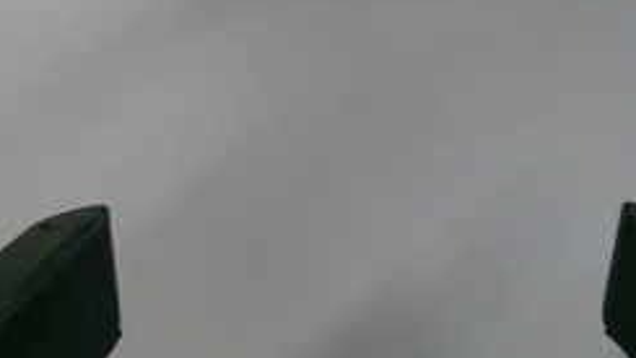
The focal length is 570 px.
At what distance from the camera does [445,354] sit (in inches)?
5.42

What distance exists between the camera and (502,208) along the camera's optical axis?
0.510 ft

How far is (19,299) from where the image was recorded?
67mm

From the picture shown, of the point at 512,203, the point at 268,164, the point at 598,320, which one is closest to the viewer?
the point at 598,320

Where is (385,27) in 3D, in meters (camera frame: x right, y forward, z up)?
(0.024, 0.201, 0.053)

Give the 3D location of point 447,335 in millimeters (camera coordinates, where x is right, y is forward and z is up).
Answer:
(32, 140, -39)

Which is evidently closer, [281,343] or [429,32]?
[281,343]

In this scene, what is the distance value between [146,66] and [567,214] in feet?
0.510

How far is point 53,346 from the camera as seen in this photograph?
0.242ft

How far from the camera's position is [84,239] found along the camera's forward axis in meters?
0.084

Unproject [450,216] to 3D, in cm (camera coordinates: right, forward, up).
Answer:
(3.7, 15.7, -1.1)

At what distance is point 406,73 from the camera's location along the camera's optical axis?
0.615 feet

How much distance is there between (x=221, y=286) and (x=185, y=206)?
0.032 metres

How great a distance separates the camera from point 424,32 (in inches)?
7.70

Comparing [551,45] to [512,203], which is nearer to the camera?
[512,203]

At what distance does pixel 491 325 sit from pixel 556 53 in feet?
0.300

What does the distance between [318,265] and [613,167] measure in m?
0.085

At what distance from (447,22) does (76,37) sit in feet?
0.491

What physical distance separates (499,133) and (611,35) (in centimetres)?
5.0

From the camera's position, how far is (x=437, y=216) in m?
0.158

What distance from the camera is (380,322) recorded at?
0.145 m

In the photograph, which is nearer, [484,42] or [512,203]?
[512,203]

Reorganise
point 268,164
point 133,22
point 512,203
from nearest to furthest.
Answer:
point 512,203, point 268,164, point 133,22
